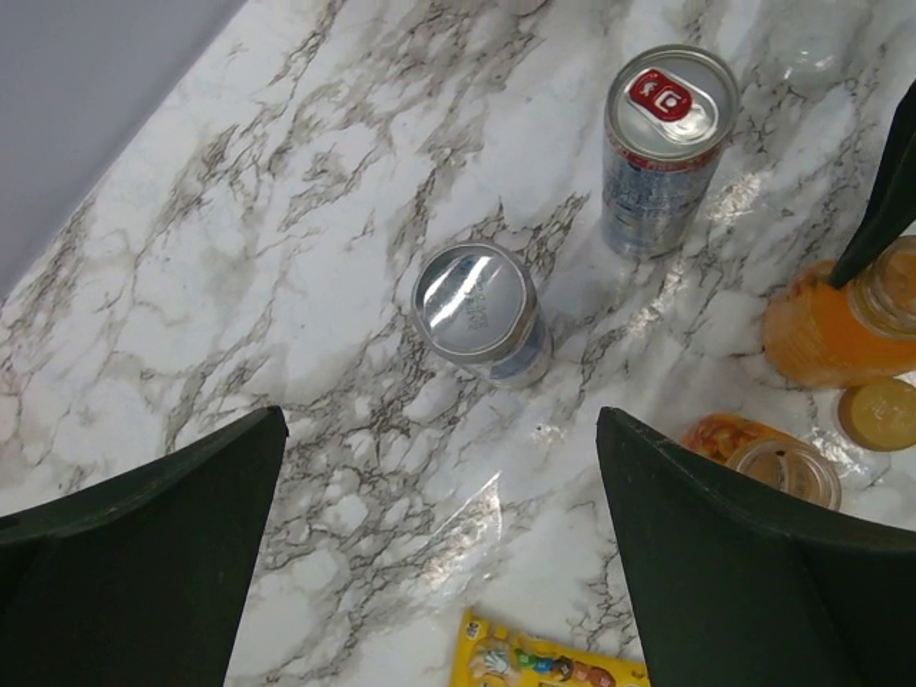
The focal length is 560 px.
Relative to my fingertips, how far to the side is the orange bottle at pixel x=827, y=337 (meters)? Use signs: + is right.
0.171
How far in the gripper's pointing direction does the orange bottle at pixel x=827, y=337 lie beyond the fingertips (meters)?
0.083
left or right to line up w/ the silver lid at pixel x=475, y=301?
right
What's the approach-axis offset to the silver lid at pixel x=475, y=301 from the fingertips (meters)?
0.079
